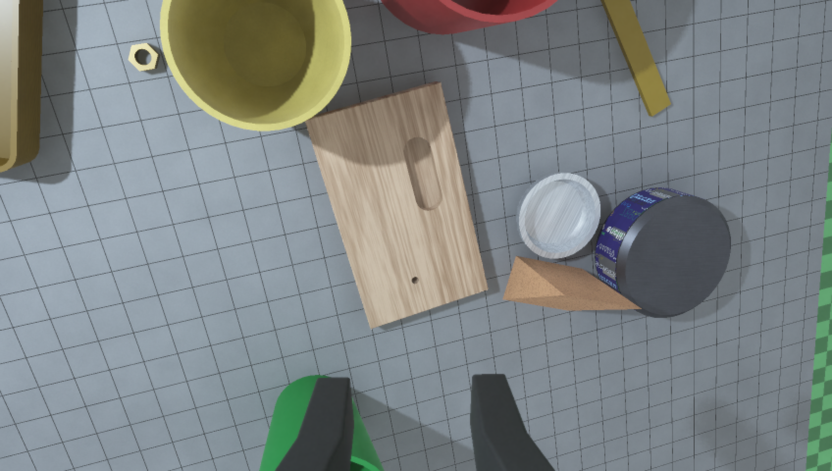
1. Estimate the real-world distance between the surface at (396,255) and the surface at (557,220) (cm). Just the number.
11.2
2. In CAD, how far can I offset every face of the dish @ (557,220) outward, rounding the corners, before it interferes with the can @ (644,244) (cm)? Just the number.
1.0
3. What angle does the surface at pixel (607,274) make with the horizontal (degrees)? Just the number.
90
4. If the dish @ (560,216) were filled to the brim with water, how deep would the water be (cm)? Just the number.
1.1
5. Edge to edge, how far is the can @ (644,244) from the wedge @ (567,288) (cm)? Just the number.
0.8
